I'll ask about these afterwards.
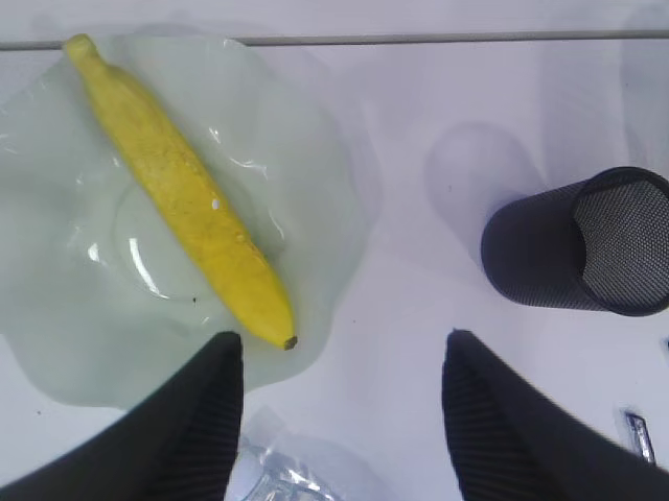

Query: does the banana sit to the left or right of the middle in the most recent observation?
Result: Left.
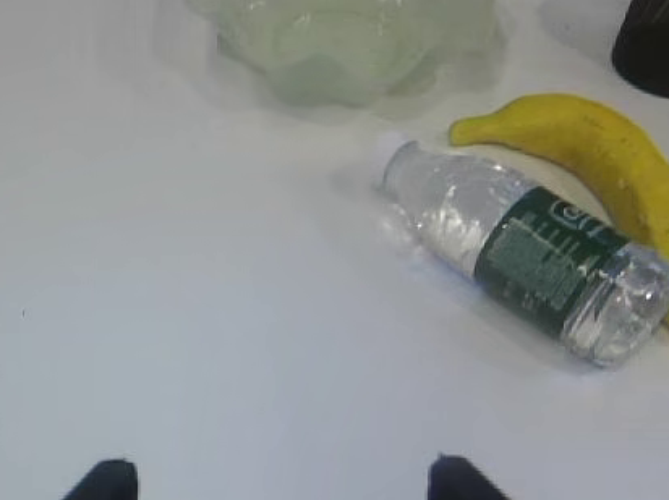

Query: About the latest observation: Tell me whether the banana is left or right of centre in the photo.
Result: Right.
